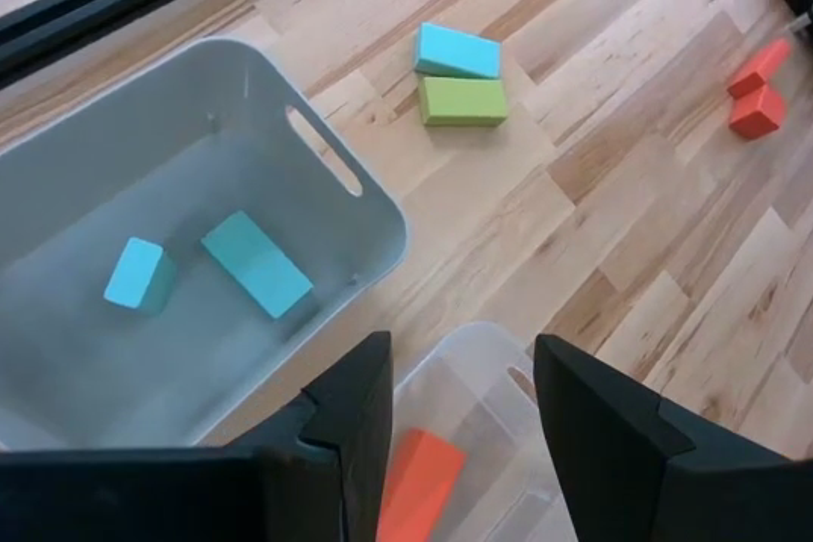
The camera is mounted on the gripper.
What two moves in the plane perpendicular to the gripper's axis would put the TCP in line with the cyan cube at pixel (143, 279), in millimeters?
141 mm to the left; 21 mm down
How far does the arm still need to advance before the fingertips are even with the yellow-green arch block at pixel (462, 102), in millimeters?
268 mm
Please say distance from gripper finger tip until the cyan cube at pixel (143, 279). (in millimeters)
178 mm
